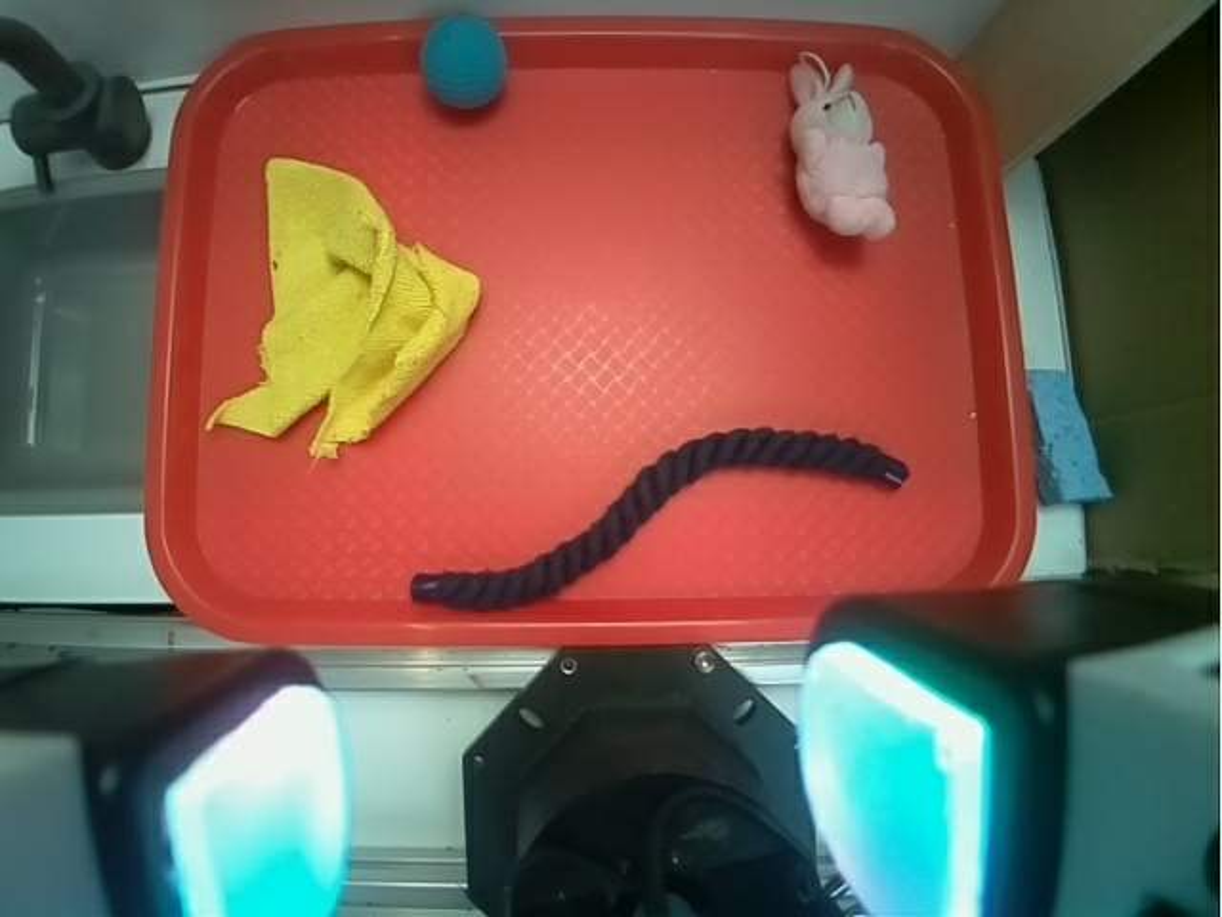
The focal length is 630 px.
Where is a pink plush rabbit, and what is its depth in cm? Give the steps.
Position in the image: (842, 155)
Endpoints: (794, 153), (875, 141)
Apparent size = sqrt((875 - 794)^2 + (153 - 141)^2) = 82 px
Real size: about 3.7 cm
Depth = focal length * real size / apparent size = 630 * 3.7 / 82 = 28.4 cm
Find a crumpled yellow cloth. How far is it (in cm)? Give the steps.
Position in the image: (344, 323)
Endpoints: (319, 460), (379, 205)
Apparent size = sqrt((379 - 319)^2 + (460 - 205)^2) = 262 px
Real size: about 11.5 cm
Depth = focal length * real size / apparent size = 630 * 11.5 / 262 = 27.7 cm
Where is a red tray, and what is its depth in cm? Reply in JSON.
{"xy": [573, 618], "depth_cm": 27.2}
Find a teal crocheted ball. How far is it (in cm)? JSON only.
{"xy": [464, 58], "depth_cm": 27.7}
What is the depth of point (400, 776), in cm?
28.1
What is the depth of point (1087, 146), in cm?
28.8
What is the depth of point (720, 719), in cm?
25.9
